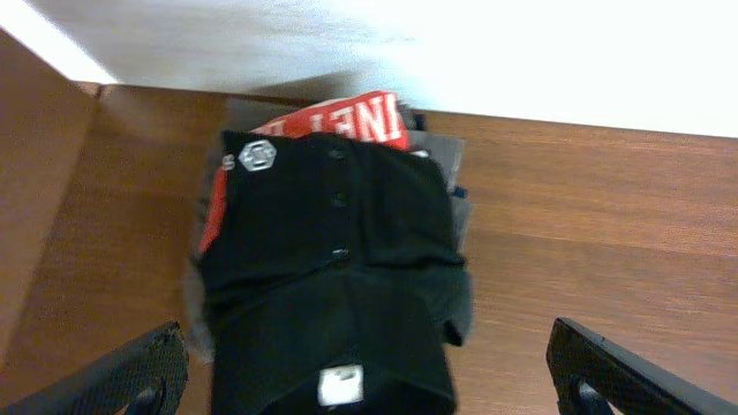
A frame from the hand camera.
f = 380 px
In the left-right direction, the black garment at [337, 278] is displaced from the claw by 23 mm to the left.
Getting the TCP in line with the white tag at [341, 379] takes 20 mm to the left and 162 mm down.
Counting only the direction the gripper points, the white tag at [341, 379] is ahead of the jaw tips by 120 mm.
